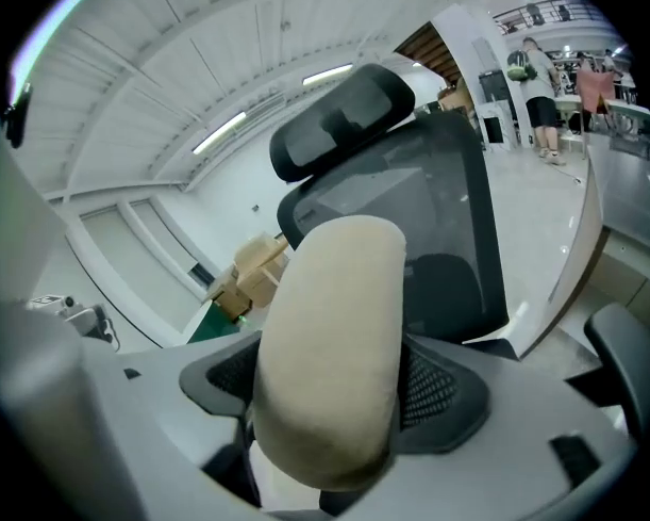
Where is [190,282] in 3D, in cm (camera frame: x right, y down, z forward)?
(-219.2, 37.6, 219.7)

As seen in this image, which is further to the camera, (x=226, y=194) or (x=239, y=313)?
(x=226, y=194)

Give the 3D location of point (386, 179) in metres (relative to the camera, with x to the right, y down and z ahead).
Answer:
(0.143, -0.189, 0.334)

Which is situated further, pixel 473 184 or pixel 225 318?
pixel 225 318

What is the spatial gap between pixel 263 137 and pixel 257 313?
409.5cm

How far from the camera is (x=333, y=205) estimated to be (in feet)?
1.324

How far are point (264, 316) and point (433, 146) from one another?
2.114m

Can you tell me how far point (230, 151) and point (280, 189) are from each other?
62.14 inches

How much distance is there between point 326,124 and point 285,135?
0.110 metres

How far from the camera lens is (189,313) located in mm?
2045

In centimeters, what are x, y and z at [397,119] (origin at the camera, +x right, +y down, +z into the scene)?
(15.6, -30.8, 26.2)

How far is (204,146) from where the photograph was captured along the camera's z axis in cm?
219.9

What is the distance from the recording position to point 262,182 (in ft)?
12.592

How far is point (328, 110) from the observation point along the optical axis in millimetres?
300

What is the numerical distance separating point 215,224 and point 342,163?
457.3 centimetres

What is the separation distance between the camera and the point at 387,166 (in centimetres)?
32.4

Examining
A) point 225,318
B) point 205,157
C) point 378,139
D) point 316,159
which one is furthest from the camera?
point 205,157

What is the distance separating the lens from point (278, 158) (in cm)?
36.3

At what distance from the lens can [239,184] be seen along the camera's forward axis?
12.199 feet

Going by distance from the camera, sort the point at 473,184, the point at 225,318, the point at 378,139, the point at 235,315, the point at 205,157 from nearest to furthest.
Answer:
the point at 473,184, the point at 378,139, the point at 225,318, the point at 235,315, the point at 205,157

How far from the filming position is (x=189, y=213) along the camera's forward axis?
9.758ft

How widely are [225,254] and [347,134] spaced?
401.8cm

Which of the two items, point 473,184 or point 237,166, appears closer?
point 473,184
